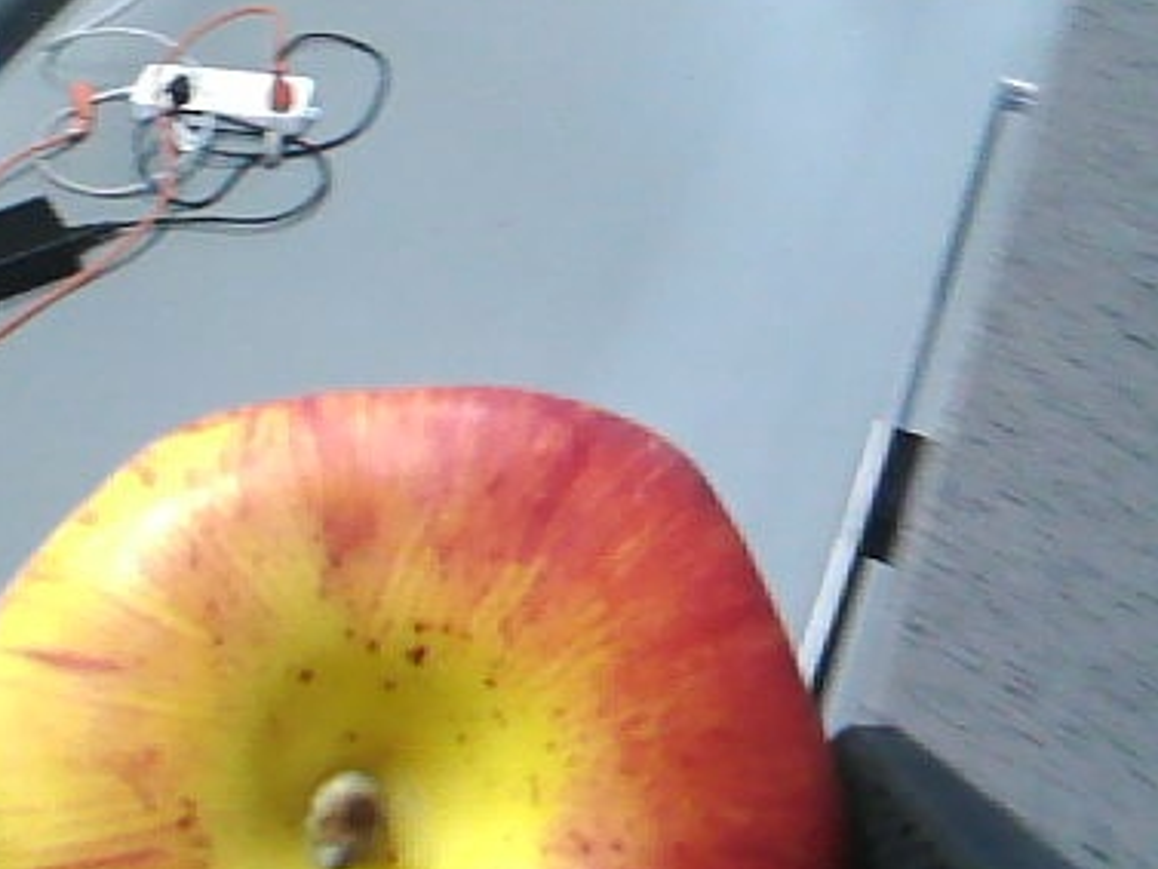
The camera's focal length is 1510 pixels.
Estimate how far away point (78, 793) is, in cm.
10.1
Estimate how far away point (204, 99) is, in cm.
184.5
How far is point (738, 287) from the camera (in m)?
1.681
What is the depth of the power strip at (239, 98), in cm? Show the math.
Actual size ~ 22.4 cm
Opposite edges: (134, 87), (314, 107)
Apparent size = sqrt((314 - 134)**2 + (107 - 87)**2) = 181 px
Distance from the camera = focal length * actual size / apparent size = 1510 * 22.4 / 181 = 186.9 cm
